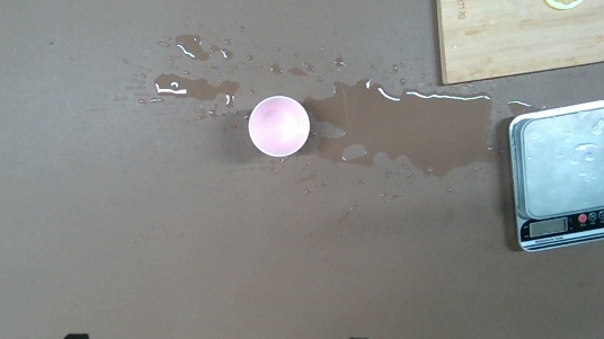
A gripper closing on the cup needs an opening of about 8 cm.
